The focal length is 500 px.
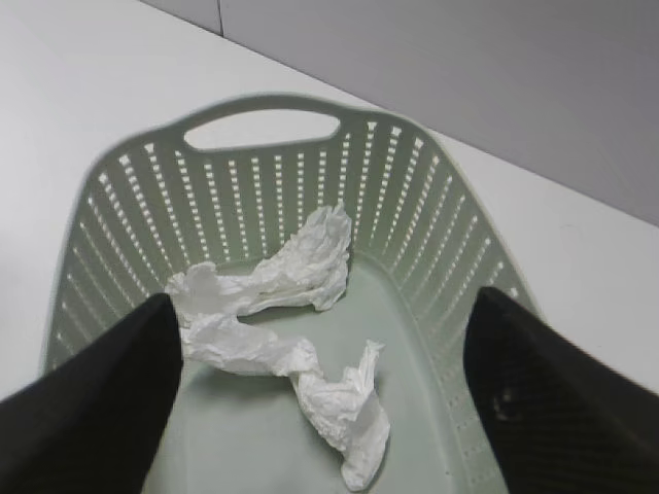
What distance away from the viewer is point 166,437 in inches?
8.24

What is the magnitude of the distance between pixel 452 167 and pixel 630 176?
144mm

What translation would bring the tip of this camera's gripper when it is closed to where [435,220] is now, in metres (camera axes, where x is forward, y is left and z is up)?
(0.090, -0.044, 0.029)

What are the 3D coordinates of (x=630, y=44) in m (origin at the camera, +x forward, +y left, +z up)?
(0.230, -0.135, 0.083)

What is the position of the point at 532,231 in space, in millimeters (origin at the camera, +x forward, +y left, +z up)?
(286, -113, -2)

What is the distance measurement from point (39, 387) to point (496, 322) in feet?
0.274

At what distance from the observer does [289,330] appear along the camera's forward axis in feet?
0.790

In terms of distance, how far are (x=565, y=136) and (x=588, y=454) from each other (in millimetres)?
242

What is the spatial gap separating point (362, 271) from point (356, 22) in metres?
0.154

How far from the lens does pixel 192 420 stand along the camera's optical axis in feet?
0.703

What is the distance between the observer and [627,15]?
0.732ft

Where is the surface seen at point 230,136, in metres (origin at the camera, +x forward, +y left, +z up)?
(0.325, 0.065, 0.059)

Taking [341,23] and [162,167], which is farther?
[341,23]

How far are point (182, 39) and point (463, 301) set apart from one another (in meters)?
0.301

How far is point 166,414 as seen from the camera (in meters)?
0.112

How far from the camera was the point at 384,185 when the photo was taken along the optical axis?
22.8cm

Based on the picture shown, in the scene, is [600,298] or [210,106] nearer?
[210,106]

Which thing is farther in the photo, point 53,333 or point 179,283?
point 179,283

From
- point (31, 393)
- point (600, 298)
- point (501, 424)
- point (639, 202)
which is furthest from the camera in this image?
point (639, 202)

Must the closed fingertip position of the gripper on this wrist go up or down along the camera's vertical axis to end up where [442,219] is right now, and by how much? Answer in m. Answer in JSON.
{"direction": "up", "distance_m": 0.029}

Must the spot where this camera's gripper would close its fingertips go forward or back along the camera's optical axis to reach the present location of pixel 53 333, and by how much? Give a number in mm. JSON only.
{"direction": "forward", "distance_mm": 26}

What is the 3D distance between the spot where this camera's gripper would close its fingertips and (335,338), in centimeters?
12.1

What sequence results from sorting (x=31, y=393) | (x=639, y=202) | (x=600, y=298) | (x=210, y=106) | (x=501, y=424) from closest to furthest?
1. (x=31, y=393)
2. (x=501, y=424)
3. (x=210, y=106)
4. (x=600, y=298)
5. (x=639, y=202)

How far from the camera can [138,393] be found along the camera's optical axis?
3.79 inches

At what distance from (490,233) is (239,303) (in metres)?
0.122

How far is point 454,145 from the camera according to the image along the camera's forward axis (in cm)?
32.3

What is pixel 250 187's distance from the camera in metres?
0.219
